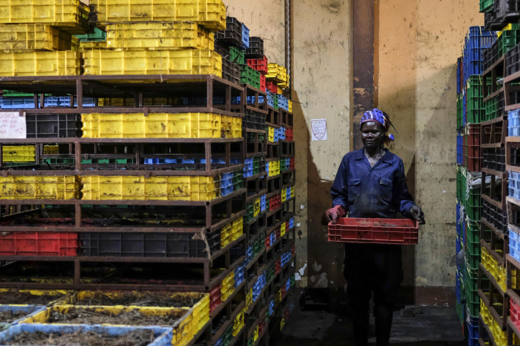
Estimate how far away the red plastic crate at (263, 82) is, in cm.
728.5
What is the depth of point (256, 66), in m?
7.895
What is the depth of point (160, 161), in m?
6.367
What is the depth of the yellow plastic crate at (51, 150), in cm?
802.3
